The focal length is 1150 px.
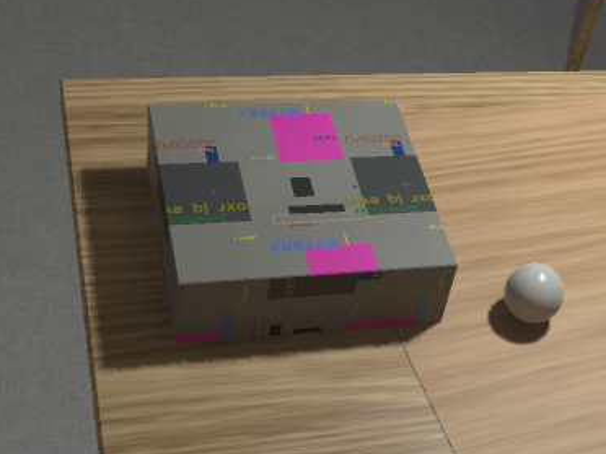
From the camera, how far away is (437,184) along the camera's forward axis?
2.774 ft

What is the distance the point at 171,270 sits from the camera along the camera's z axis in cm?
70.5

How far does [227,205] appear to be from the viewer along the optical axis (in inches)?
28.59

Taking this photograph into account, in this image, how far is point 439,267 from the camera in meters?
0.710

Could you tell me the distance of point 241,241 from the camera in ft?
2.316

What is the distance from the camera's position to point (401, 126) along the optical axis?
2.629 ft

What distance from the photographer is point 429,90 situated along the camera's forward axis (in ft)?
3.036

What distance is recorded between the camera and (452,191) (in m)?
0.842

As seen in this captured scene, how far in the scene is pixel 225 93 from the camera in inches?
35.10
